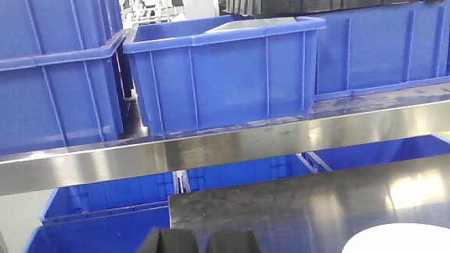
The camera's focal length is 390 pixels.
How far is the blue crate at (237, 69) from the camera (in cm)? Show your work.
True size ≈ 31.8 cm
Endpoints: (134, 81), (315, 61)
Size in pixels = √((315 - 134)² + (81 - 61)²) = 182 px
Distance = focal length · true size / size in pixels = 390 · 31.8 / 182 = 68.1 cm
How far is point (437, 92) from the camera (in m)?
0.750
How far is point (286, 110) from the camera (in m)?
0.712
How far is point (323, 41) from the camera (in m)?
0.770
